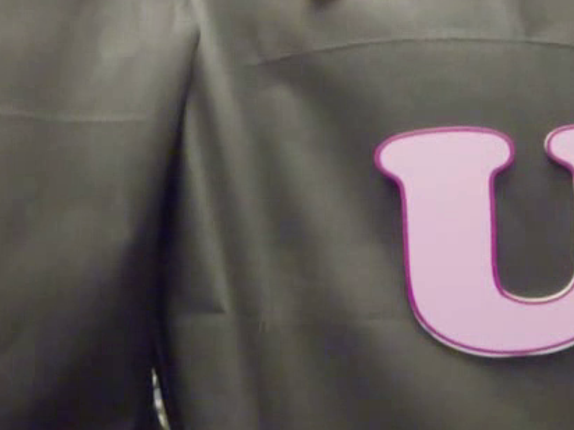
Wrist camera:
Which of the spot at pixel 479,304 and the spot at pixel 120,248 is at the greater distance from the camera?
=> spot at pixel 479,304
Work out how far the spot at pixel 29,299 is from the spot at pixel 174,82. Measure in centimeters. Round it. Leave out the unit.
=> 31
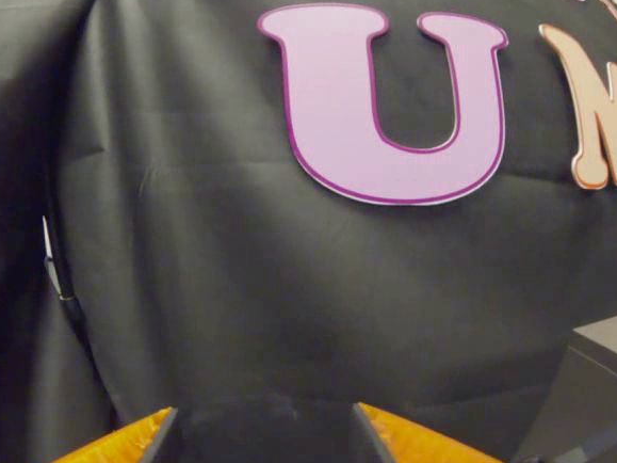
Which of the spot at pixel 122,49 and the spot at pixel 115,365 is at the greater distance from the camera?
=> spot at pixel 115,365
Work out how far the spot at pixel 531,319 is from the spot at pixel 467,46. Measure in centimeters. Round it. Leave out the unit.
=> 33
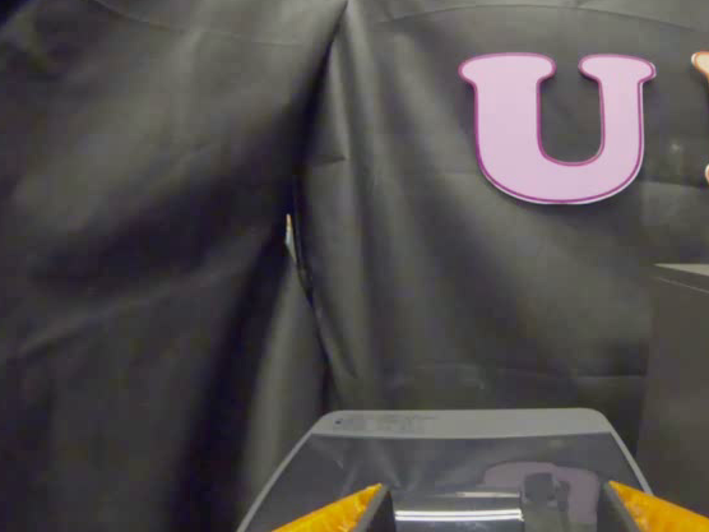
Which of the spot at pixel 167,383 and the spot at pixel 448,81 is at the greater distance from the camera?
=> spot at pixel 448,81
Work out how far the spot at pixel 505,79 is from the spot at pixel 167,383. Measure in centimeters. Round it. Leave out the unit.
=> 55
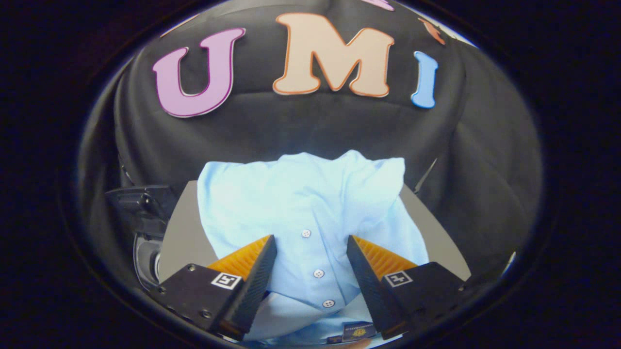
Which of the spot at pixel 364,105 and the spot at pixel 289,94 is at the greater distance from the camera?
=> spot at pixel 364,105
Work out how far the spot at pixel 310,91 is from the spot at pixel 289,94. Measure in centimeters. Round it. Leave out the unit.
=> 5
